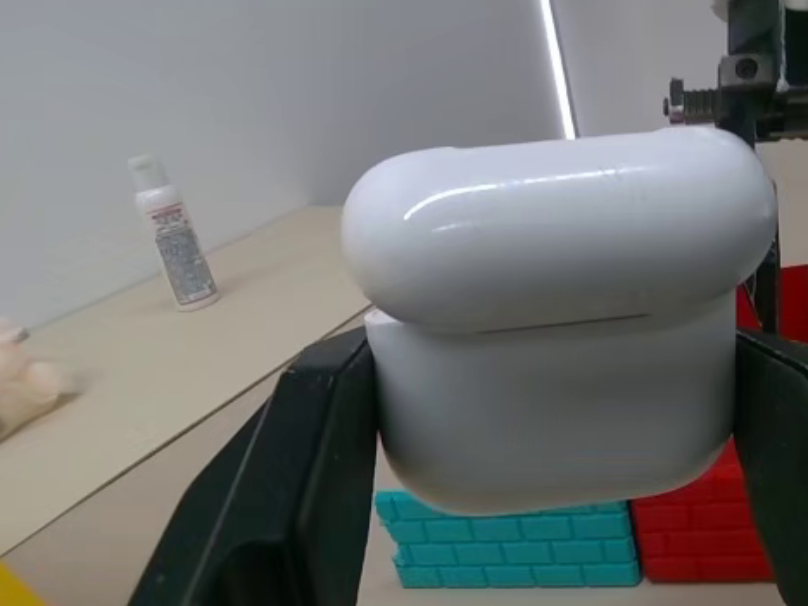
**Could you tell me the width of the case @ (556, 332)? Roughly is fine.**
47 millimetres.

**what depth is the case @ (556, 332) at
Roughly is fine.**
84 millimetres.

